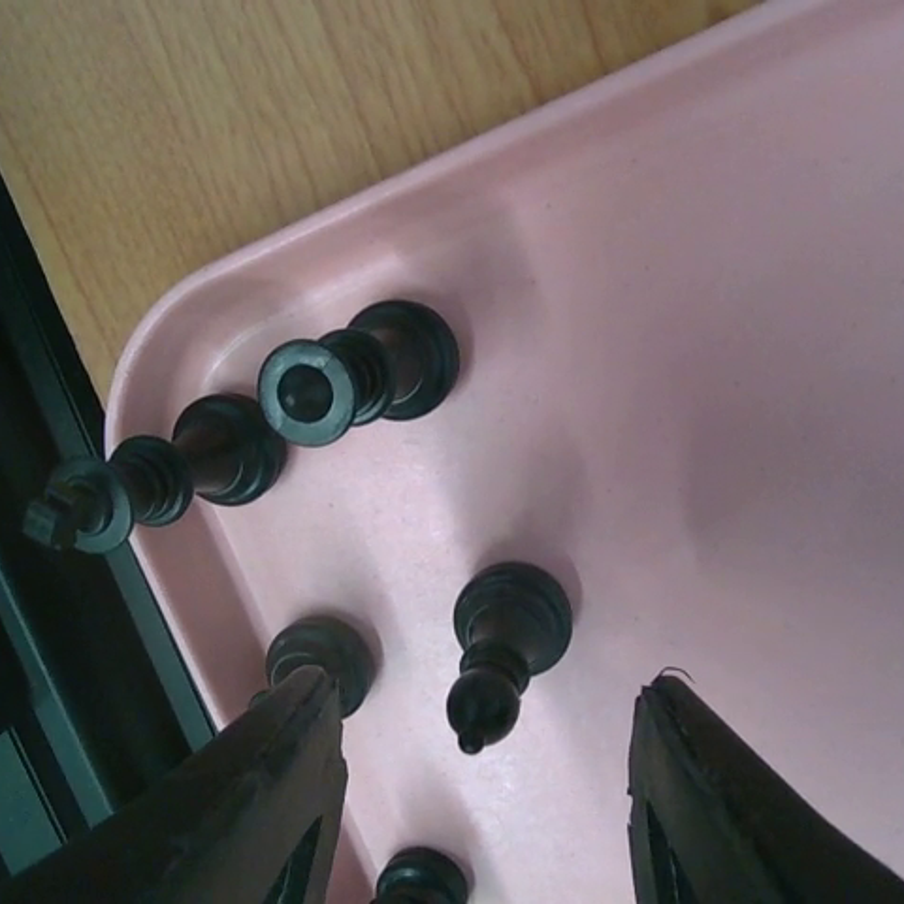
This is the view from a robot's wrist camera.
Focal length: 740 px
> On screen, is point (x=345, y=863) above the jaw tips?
no
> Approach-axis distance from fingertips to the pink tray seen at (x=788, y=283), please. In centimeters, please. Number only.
3.4
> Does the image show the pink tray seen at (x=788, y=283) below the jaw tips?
no
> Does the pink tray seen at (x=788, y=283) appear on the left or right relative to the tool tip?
right
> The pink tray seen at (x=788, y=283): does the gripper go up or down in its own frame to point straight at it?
up
